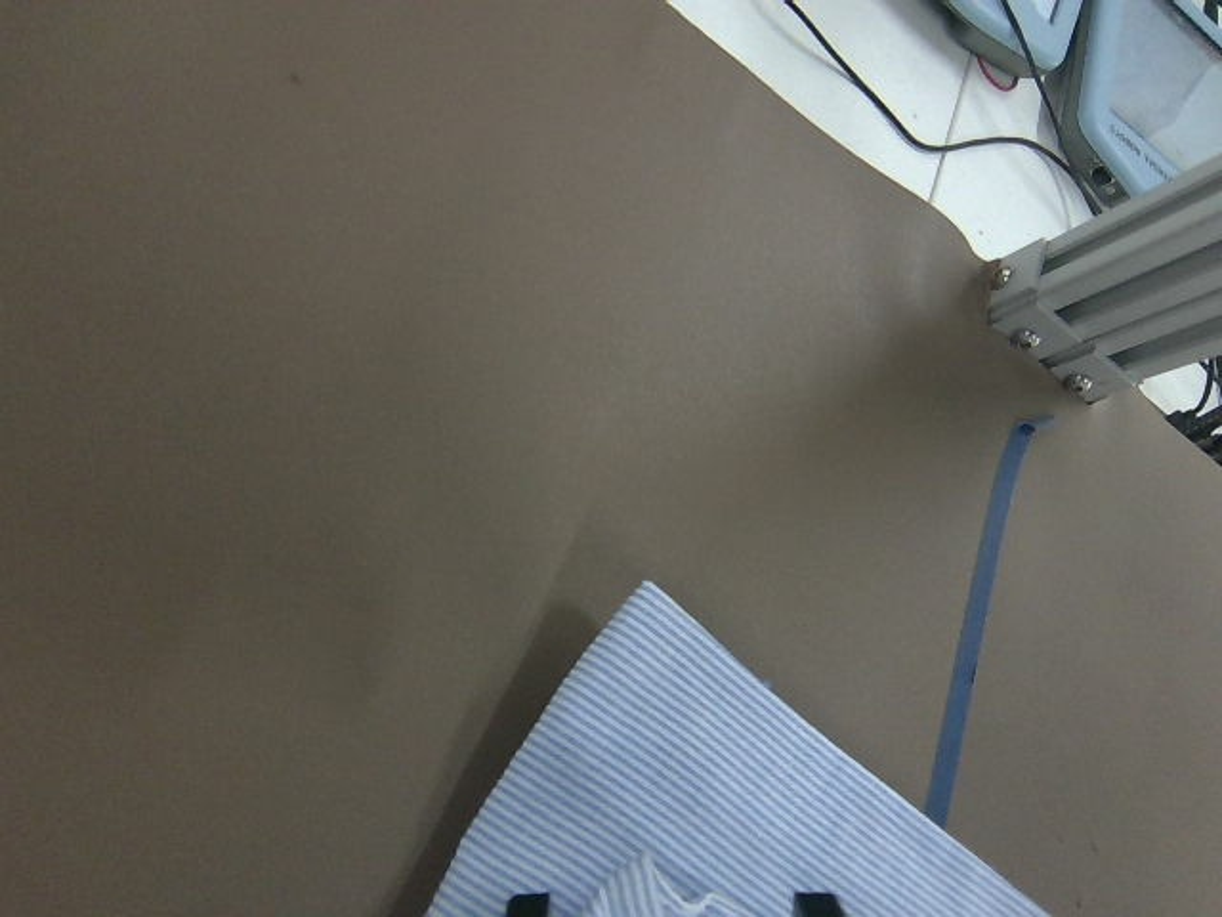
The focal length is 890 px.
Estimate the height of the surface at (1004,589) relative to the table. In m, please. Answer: It's 0.000 metres up.
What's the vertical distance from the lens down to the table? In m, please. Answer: It's 0.235 metres up.
